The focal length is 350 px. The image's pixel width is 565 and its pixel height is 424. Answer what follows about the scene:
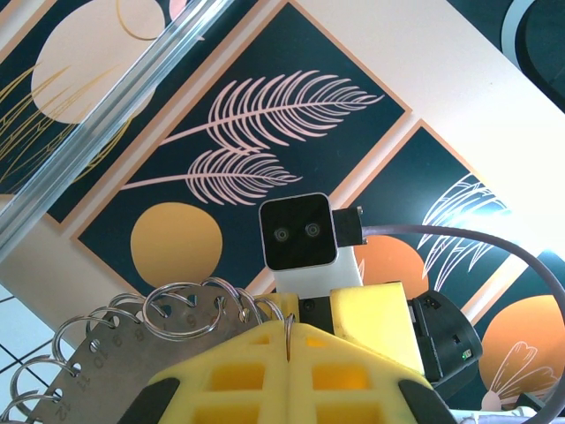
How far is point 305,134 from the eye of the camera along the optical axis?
2.206 feet

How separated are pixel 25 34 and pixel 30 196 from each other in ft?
1.078

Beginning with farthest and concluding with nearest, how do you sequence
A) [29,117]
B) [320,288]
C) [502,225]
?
[502,225] > [29,117] > [320,288]

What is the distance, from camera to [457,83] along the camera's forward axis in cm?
67.0

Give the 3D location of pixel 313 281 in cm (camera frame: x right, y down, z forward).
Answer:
(1.9, 3.8, 19.8)

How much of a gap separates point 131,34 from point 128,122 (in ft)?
0.531

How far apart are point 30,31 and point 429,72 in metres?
0.642

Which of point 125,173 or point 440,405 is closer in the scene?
point 440,405

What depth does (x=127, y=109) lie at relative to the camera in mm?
651

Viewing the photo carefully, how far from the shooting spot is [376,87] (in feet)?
2.197

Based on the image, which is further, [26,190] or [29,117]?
[26,190]

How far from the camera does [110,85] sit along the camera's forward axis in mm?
617

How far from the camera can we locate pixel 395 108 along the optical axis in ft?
2.204

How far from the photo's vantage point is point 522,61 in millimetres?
2058

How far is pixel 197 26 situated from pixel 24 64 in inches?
12.07

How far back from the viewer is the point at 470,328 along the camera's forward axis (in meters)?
0.232

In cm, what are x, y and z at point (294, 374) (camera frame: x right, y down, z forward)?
(0.3, 3.0, 6.6)

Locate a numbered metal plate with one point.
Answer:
(88, 358)
